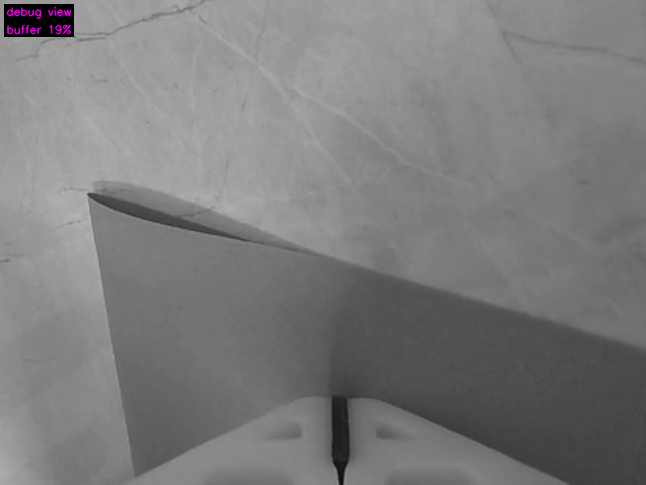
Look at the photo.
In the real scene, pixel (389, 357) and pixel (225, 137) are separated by 4 cm, point to point.
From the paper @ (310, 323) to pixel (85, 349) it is 7 cm.
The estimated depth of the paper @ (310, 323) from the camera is 9 cm.
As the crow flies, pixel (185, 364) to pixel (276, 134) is 5 cm.
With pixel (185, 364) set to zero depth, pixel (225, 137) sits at -2 cm.
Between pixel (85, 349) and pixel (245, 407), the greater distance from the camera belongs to pixel (85, 349).
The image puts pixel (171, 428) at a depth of 12 cm.
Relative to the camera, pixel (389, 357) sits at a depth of 9 cm.
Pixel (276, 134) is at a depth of 8 cm.
